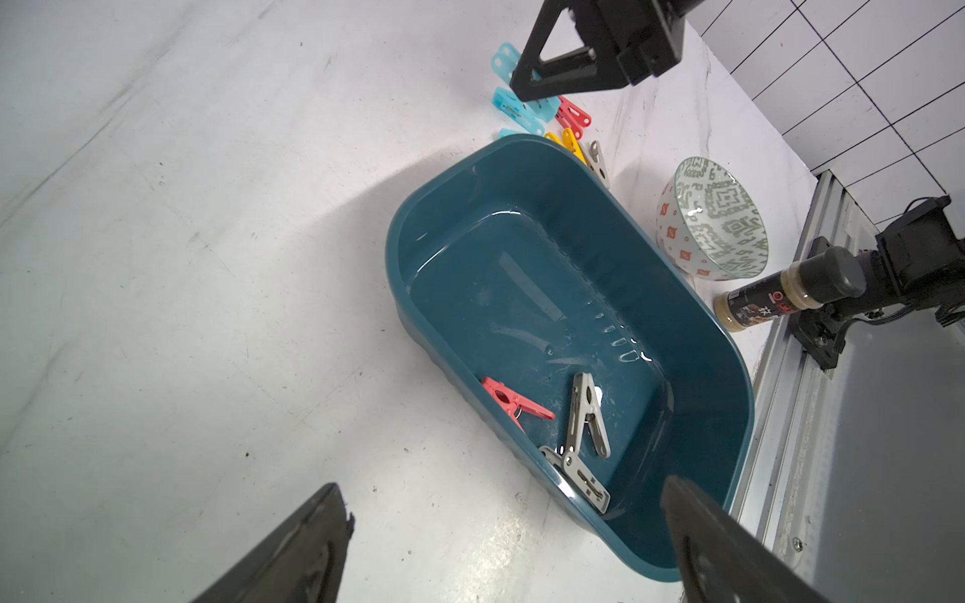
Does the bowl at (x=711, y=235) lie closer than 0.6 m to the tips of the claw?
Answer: Yes.
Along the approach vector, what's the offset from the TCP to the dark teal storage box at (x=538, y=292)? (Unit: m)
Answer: About 0.176 m.
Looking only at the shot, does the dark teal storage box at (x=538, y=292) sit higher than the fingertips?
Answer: Yes.
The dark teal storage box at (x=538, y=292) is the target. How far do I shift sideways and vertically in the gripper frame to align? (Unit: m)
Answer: Right 0.036 m, down 0.025 m.
